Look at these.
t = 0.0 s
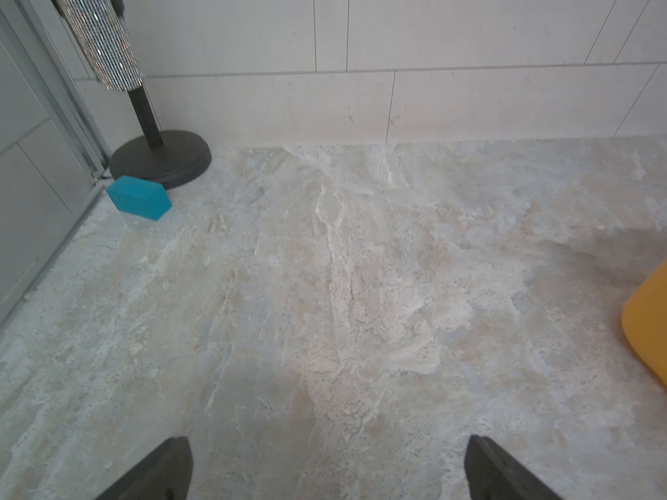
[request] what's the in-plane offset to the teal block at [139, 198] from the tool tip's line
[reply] left 18.5 centimetres / up 2.2 centimetres
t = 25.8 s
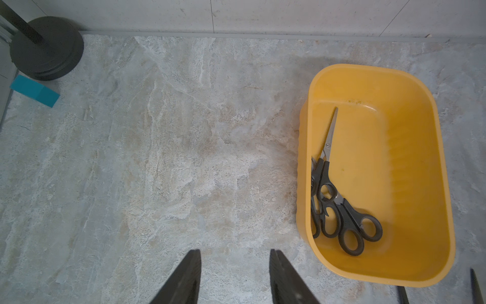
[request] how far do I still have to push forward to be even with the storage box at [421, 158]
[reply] about 13.5 centimetres
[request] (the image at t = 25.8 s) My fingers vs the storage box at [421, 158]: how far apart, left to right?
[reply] right 24.0 centimetres
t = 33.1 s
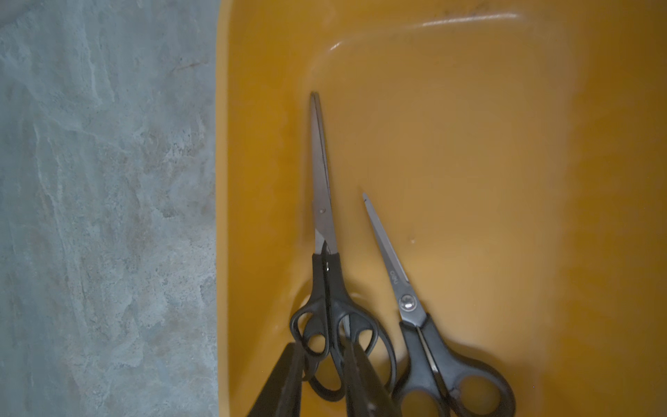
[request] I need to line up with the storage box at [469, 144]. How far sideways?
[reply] right 7.5 centimetres
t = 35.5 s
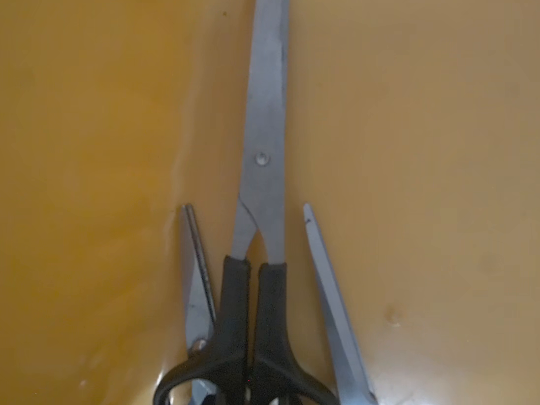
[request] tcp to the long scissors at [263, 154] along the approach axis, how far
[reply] about 2.4 centimetres
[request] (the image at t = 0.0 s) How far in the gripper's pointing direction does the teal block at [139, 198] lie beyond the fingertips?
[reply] about 22.4 centimetres
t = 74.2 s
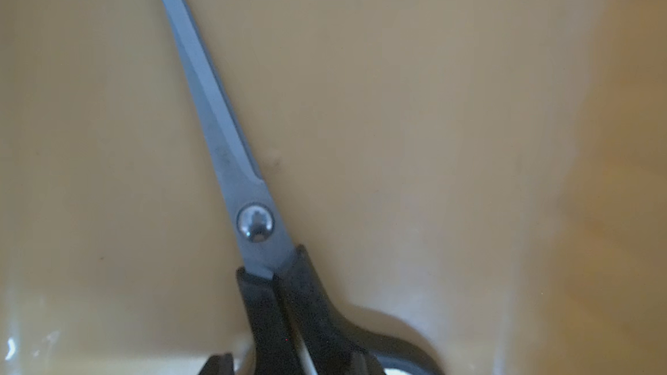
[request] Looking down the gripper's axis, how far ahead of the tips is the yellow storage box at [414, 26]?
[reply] about 2.7 centimetres
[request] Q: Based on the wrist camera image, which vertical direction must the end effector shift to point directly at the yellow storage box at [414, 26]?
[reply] up
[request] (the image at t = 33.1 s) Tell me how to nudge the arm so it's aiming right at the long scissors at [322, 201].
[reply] left 0.3 centimetres / up 3.2 centimetres
